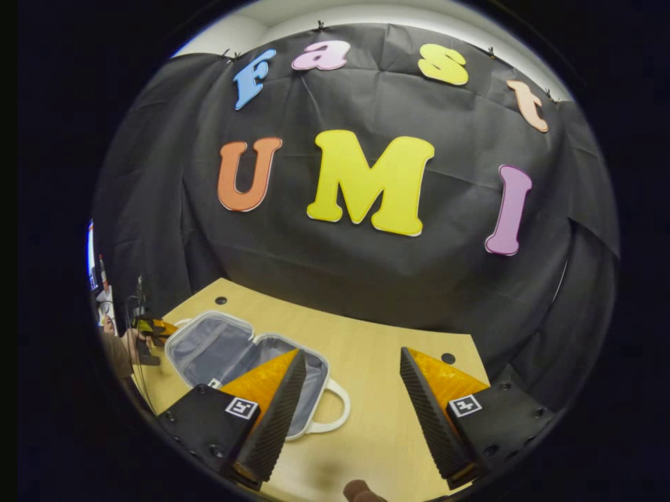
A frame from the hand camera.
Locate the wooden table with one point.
(380, 348)
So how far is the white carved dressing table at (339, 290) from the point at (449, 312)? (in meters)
not found
